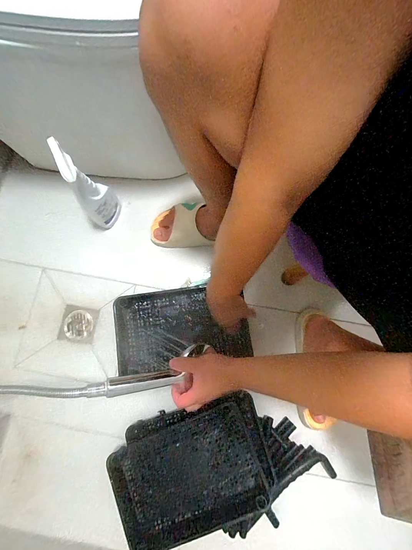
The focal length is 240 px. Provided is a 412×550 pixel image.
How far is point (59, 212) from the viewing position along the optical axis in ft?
2.371

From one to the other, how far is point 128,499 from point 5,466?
1.108 ft

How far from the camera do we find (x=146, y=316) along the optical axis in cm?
62.0

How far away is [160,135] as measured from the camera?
580mm

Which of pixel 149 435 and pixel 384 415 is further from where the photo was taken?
pixel 149 435

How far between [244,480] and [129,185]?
831 millimetres

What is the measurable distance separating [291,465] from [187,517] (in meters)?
0.263

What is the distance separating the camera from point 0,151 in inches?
25.03

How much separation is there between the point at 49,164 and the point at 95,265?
33.3 centimetres

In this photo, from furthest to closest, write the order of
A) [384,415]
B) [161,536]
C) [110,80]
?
[161,536] > [110,80] > [384,415]

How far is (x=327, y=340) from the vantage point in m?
0.564

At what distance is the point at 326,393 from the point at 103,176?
0.803 meters

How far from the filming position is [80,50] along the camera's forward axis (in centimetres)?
34.4

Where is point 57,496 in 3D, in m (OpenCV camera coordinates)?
(-0.363, 0.541, 0.579)

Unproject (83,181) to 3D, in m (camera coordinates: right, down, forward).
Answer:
(-0.272, -0.207, 0.524)

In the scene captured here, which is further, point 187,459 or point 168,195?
point 168,195

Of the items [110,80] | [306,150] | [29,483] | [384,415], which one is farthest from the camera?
[29,483]

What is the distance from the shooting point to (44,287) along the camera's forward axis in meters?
0.683

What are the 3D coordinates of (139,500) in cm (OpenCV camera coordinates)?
(-14.6, 49.2, 51.8)

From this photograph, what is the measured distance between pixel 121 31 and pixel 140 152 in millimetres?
310

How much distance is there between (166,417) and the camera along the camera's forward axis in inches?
23.72

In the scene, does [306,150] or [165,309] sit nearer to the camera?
[306,150]

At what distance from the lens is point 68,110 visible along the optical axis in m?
0.479
